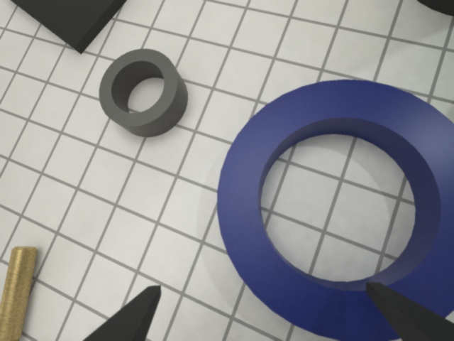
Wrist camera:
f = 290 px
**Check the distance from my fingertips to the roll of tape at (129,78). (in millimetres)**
143 millimetres

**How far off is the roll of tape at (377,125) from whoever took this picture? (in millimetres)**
134 millimetres

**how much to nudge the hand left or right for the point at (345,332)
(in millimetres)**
34 millimetres right

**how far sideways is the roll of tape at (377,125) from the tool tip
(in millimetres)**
56 millimetres right

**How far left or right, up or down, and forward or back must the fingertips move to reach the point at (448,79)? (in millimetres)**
104 millimetres right, then 84 millimetres up, then 60 millimetres forward

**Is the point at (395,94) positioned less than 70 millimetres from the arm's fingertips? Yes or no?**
no

